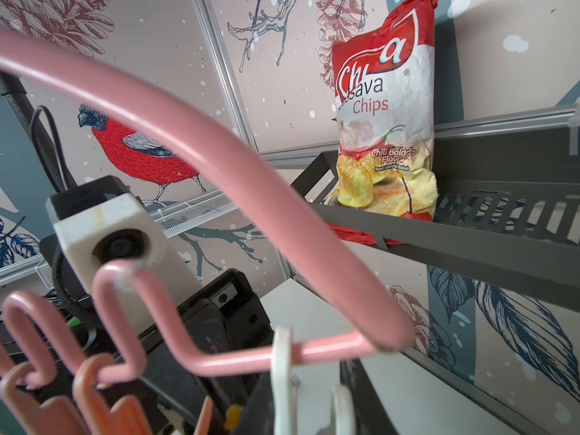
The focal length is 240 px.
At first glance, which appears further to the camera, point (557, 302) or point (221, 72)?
point (221, 72)

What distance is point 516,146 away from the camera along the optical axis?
0.217 metres

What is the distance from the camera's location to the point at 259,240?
2.929ft

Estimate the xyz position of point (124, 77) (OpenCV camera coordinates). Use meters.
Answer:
(-0.040, -0.032, 0.064)

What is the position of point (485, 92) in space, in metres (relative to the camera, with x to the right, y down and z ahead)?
(0.238, -0.141, 0.274)

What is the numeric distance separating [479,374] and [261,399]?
54.1 centimetres

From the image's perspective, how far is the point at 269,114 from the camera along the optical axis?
0.675 meters

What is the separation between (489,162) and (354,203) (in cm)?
14.9

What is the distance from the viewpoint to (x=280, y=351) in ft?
0.256

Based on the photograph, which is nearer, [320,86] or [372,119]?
[372,119]

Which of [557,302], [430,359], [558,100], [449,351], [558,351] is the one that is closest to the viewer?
[557,302]

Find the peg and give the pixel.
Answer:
(325, 350)

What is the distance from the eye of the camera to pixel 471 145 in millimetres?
248

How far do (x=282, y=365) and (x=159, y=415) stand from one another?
12.6 cm

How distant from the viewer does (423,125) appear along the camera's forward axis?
0.239 m

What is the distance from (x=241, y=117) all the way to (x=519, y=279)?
763 mm

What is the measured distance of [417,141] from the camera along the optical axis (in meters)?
0.244

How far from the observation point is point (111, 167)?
667 mm
